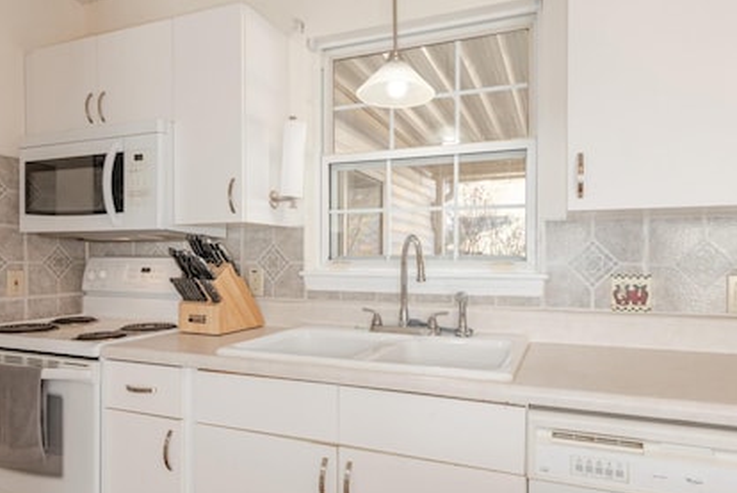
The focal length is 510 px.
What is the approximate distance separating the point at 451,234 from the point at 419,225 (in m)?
0.14

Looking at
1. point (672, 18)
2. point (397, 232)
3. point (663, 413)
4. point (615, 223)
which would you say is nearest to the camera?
point (663, 413)

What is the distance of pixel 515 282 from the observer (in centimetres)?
184

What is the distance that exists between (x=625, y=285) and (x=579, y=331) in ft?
0.71

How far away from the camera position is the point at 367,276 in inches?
81.0

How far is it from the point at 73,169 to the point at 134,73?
469mm

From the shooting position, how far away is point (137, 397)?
1.62 m

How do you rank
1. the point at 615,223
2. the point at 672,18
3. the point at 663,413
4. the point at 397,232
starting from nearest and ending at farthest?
the point at 663,413 → the point at 672,18 → the point at 615,223 → the point at 397,232

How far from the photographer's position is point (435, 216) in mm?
2108

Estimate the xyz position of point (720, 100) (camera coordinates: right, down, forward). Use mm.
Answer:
(888, -366, 1313)

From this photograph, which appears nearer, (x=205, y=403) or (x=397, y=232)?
(x=205, y=403)

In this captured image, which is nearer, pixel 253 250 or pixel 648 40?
pixel 648 40

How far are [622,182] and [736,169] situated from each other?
258 mm

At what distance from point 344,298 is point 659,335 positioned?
3.74 feet

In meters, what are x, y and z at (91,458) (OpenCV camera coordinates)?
(-0.90, 0.69, 1.64)

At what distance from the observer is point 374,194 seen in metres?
2.20

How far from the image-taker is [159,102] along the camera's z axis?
208 centimetres

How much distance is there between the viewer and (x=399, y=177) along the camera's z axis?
2.17 meters

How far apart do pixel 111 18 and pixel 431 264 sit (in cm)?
203

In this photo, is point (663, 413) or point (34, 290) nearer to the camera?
point (663, 413)

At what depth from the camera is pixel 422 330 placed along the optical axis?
186 centimetres

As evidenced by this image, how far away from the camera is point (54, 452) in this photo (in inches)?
66.6

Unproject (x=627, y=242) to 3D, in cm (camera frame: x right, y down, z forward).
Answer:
(87, -1, 173)
